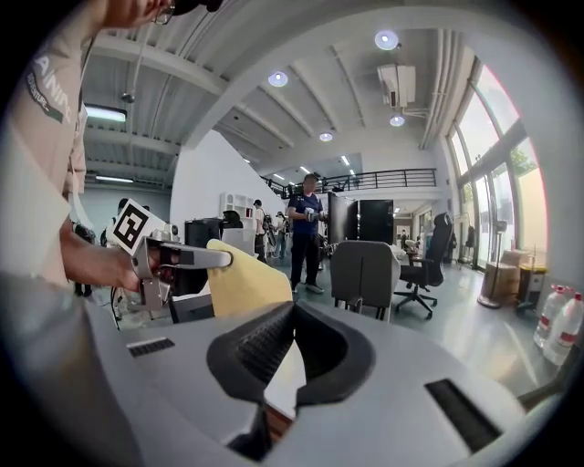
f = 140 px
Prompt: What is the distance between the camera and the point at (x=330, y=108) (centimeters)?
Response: Estimated at 395.2 centimeters.

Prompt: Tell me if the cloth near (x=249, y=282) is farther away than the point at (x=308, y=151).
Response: no

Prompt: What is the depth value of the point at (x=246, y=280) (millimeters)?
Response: 200 millimeters, roughly.

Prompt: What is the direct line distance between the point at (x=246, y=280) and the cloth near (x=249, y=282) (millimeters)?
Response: I'd say 5 millimeters.

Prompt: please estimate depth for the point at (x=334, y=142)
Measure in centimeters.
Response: I'd estimate 513.6 centimeters.

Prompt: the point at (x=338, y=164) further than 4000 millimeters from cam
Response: yes

